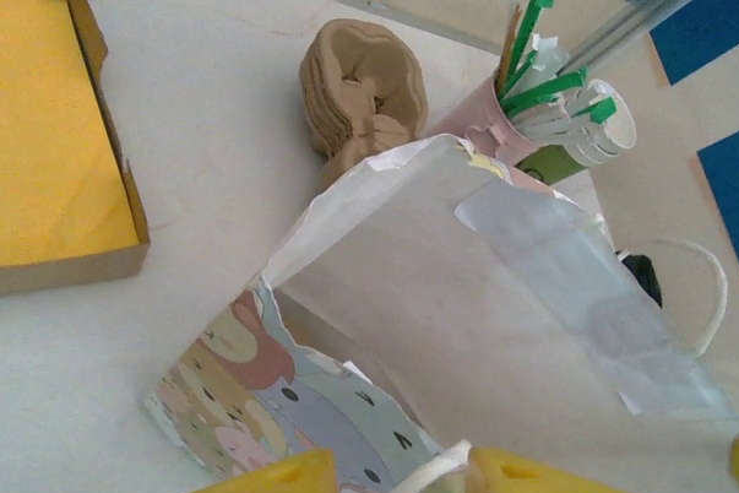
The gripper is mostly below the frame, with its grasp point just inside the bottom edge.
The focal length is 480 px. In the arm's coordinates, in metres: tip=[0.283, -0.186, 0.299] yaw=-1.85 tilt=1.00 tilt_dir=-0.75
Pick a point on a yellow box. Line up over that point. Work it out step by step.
Yellow box: at (71, 214)
Spot straight below the gripper: (149, 490)
Error right in the picture ≈ -0.080 m
Error up in the picture ≈ 0.167 m
Picture right, in the arm's axes = (cos(yaw), sin(yaw)) = (cos(-1.85), sin(-1.85)) = (-0.276, -0.961)
Picture up, in the arm's axes = (-sin(yaw), cos(yaw)) = (0.961, -0.276)
Move = error right * picture right + error up * picture up = -0.080 * (-0.276, -0.961) + 0.167 * (0.961, -0.276) = (0.183, 0.031) m
New position = tip + move = (0.283, -0.186) + (0.183, 0.031) = (0.466, -0.155) m
Distance to move = sqrt(0.183^2 + 0.031^2) = 0.186 m
Already lined up (within 0.02 m)? 0.186 >= 0.02, so no
